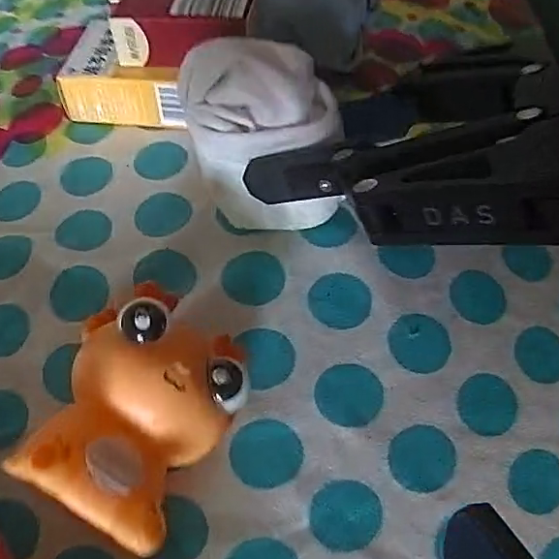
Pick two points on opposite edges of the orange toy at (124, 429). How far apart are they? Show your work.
Physical size ≈ 6.3 cm
Edges: (76, 514), (185, 325)
Size in the image = sqrt((185 - 76)^2 + (514 - 325)^2) = 218 px
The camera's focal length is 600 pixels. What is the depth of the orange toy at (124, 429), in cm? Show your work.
Distance from the camera = focal length * physical size / size in the image = 600 * 6.3 / 218 = 17.3 cm
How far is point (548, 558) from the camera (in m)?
0.166
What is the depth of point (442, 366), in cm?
20.4
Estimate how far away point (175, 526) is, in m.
0.187
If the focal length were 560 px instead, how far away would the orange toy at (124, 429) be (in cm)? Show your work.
Distance from the camera = focal length * physical size / size in the image = 560 * 6.3 / 218 = 16.2 cm
